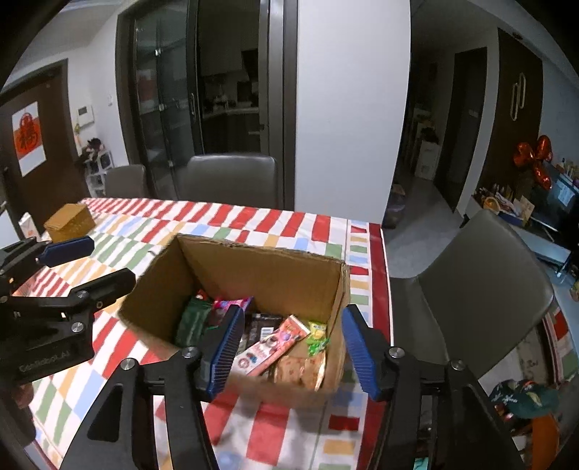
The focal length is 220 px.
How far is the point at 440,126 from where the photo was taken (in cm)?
229.4

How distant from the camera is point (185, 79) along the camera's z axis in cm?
107.7

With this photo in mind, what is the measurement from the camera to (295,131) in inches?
44.30

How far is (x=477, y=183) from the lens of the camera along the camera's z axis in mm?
1572

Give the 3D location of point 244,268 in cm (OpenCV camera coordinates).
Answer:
(-6.2, 2.4, 28.0)

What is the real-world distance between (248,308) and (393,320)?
18.78 inches

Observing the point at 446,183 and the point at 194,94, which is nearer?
the point at 194,94

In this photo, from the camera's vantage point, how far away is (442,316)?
55.5 centimetres

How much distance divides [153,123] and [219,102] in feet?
7.124

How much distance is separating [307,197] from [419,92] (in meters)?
3.188

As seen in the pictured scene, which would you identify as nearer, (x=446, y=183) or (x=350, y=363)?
(x=350, y=363)

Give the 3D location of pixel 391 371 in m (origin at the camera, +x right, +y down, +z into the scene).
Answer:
(0.038, 0.047, 0.071)

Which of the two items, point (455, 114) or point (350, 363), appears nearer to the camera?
point (350, 363)

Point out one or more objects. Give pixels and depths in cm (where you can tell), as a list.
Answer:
- pink packet [271,345]: 27.8 cm
- open cardboard box [261,268]: 27.3 cm
- woven brown box [69,222]
- small yellow-green packet [317,334]: 30.8 cm
- dark green packet [192,322]: 28.0 cm

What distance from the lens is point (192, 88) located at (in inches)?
43.65

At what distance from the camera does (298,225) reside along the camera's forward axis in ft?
1.810

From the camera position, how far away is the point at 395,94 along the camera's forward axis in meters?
0.852

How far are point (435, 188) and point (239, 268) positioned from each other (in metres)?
3.239
